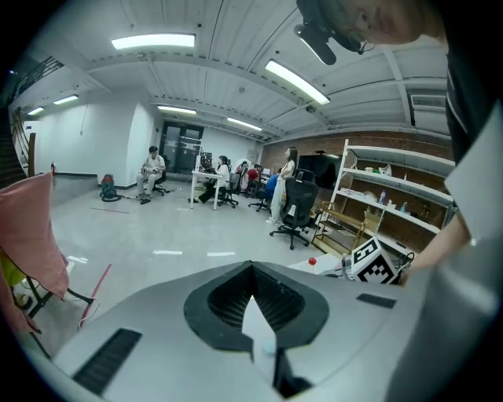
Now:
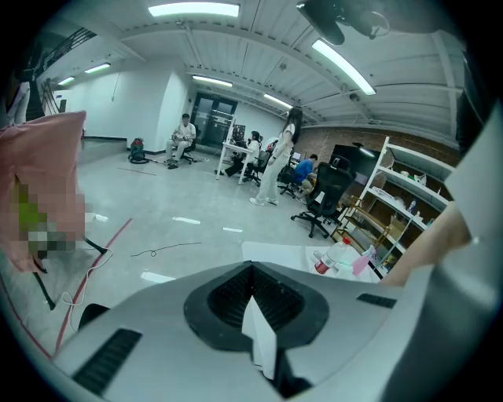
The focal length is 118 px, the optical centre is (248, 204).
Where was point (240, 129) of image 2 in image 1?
[207, 157]
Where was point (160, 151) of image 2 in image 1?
[132, 185]
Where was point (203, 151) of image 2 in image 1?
[176, 179]
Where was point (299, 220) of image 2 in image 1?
[278, 234]
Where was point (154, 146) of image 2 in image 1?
[125, 180]
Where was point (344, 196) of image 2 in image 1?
[316, 202]
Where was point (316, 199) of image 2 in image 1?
[289, 212]
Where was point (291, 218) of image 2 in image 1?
[270, 234]
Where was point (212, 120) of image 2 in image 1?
[181, 147]
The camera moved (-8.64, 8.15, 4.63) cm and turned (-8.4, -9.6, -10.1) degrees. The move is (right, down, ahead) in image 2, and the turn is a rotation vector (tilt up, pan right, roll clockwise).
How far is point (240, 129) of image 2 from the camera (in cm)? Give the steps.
In image 1: (207, 157)
Lens distortion: too large to triangulate
Depth by eye ≈ 203.3 cm
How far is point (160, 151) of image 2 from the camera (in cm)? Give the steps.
In image 1: (132, 185)
Lens distortion: too large to triangulate
Depth by eye ≈ 294.5 cm
